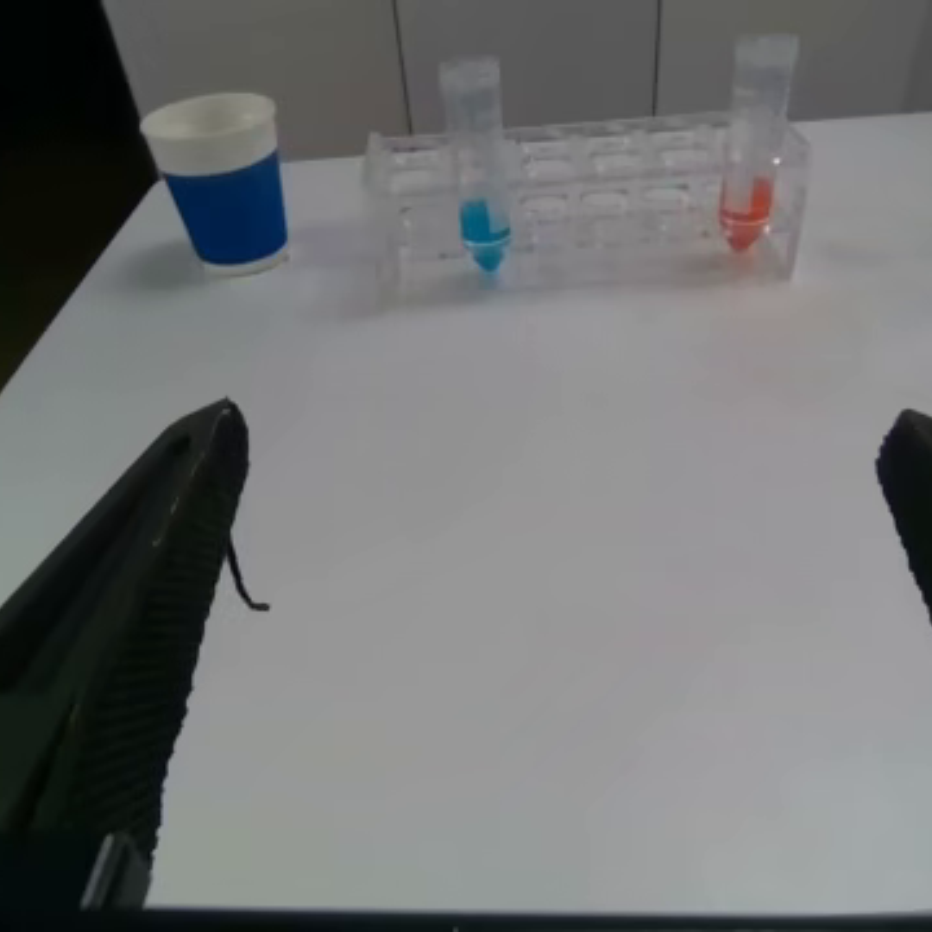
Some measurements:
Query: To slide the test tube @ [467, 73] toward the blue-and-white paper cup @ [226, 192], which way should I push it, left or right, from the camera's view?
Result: left
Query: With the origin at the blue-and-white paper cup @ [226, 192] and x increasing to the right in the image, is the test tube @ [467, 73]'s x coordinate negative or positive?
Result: positive
